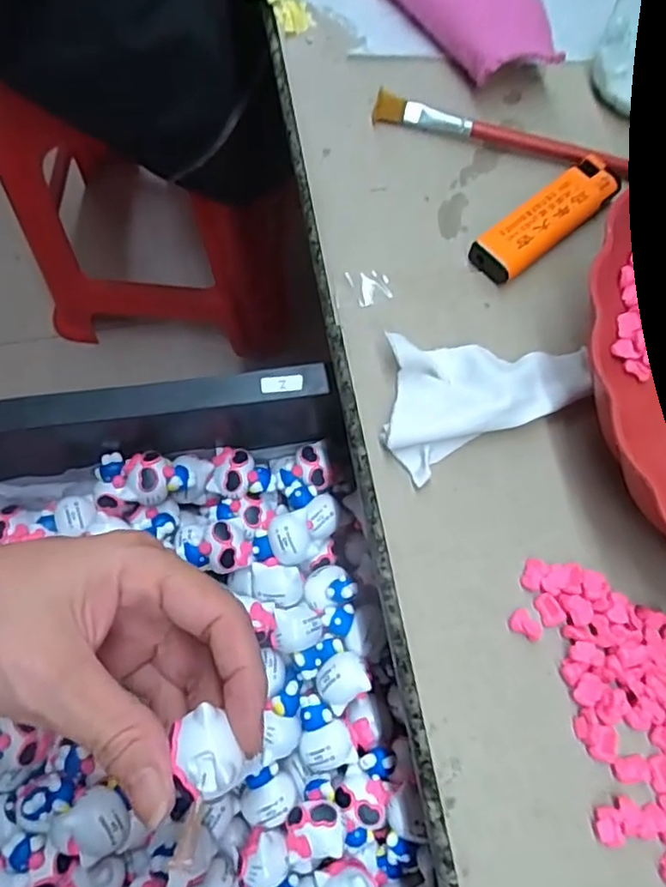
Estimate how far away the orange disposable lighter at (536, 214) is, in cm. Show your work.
Endpoints: (479, 271), (608, 168)
Real size: about 7.6 cm
Apparent size = sqrt((608 - 479)^2 + (271 - 168)^2) = 165 px
Focal length: about 620 px
Distance from the camera = focal length * real size / apparent size = 620 * 7.6 / 165 = 28.6 cm
